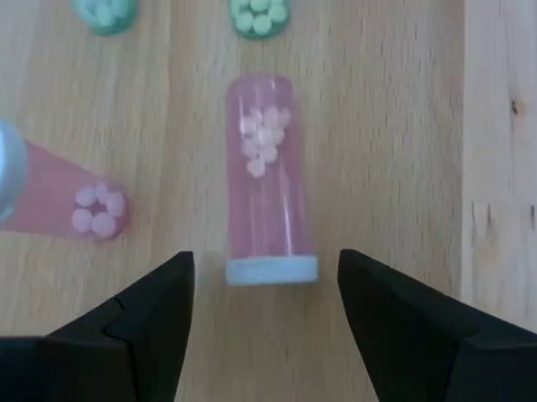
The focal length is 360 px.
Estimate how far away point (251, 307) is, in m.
0.12
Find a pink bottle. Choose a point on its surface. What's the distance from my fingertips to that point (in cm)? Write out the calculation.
Where the fingertips would meet: pixel (266, 267), depth ≈ 11.0 cm
Pink bottle: pixel (272, 258), depth ≈ 10.8 cm
Ahead = object depth - fingertip depth = 10.8 - 11.0 = -0.2 cm
Right of the fingertips ≈ 0.2 cm
Down from the fingertips ≈ -0.3 cm
Straight-line distance = √(ahead² + right² + down²) = √((-0.2)² + 0.2² + (-0.3)²) = 0.4 cm
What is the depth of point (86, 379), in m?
0.05
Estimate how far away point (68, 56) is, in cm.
14.5
